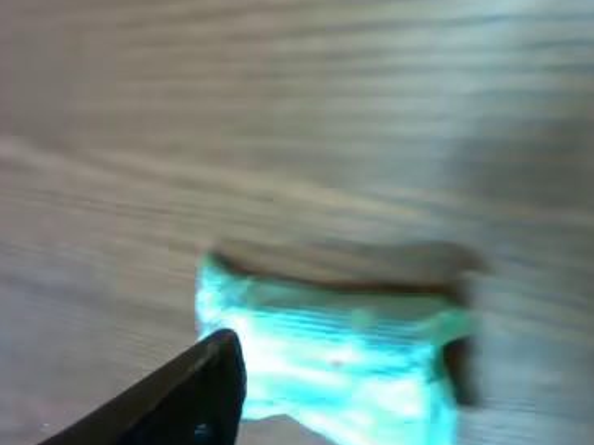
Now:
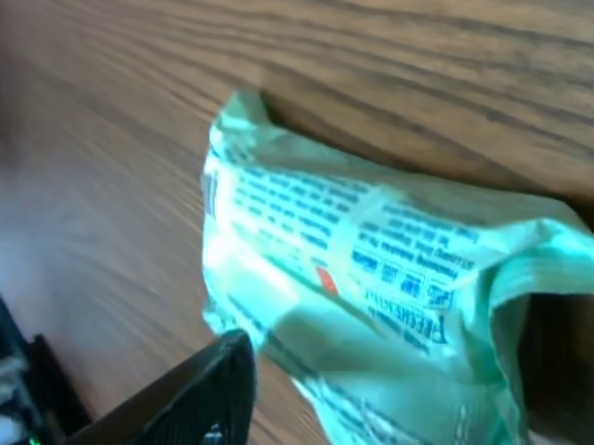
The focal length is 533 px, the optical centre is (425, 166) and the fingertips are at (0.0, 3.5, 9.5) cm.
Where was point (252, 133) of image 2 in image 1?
[231, 286]
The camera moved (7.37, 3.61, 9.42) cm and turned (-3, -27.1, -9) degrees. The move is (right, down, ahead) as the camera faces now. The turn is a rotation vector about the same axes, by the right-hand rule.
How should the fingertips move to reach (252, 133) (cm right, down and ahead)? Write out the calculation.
Same point in image 1: (231, 286)
Lens distortion: small
With the camera's turn undone = (231, 286) rotated by (3, 27.1, 9) degrees = (478, 240)
Disparity in x = 478 - 252 = 226 px
Pixels from centre = 478 - 425 = 53 px
Depth = (focal length * move right - pixels from centre * move ahead) / disparity = (533 * 7.37 - 53 * 9.42) / 226 = (3928.21 - 499.26) / 226 = 3428.95 / 226 = 15.2 cm
Right of the camera = (x - centre x) * depth / focal length = (252 - 425) * 15.2 / 533 = -4.9 cm
Down from the camera = (y - centre y) * depth / focal length = (133 - 166) * 15.2 / 533 = -0.9 cm
Offset = (right, down, depth) - fingertips = (-4.9, -0.9, 15.2) - (0.0, 3.5, 9.5) = (-4.9, -4.4, 5.7) cm
Is that point where the fingertips would close? no
